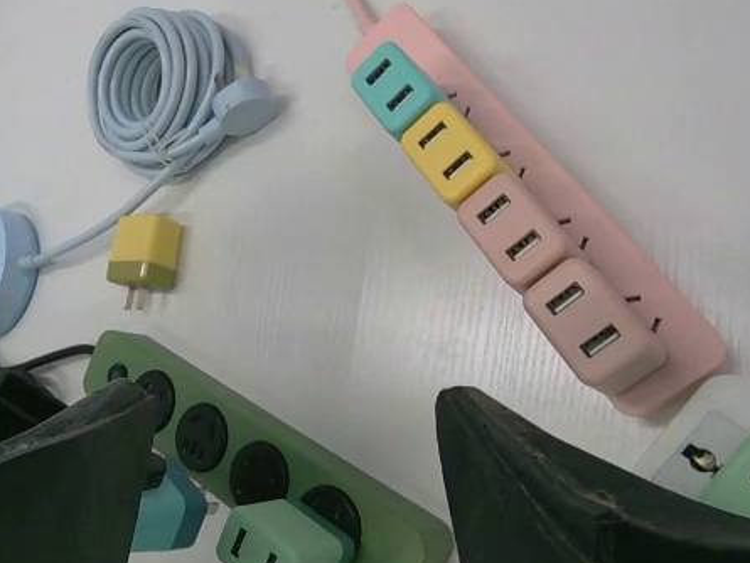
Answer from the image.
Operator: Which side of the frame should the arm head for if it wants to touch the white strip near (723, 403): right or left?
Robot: Right.
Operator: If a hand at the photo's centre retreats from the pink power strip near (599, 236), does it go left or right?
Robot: Left.
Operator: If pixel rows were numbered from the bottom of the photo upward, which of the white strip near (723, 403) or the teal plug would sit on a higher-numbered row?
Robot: The white strip.
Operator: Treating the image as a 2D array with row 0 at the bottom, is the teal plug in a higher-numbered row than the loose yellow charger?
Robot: No.
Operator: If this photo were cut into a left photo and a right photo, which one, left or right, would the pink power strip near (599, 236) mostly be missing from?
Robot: Left.
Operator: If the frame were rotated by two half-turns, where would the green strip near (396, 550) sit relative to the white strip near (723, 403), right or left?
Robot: Left.
